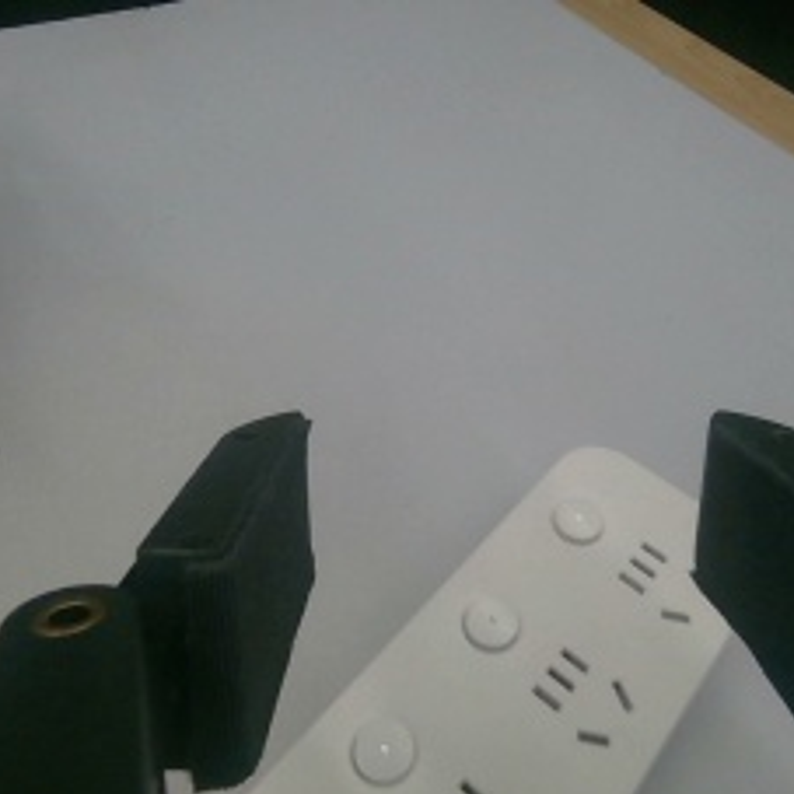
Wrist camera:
[request] Give me the signed offset of the power strip from the camera along each of the axes x right, y down, z forward, in millimeters.
[reply] (17, 76, 182)
[request] xyz of the round button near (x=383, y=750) relative to the camera, in millimeters, axes x right, y down, z forward.
[reply] (-9, 77, 177)
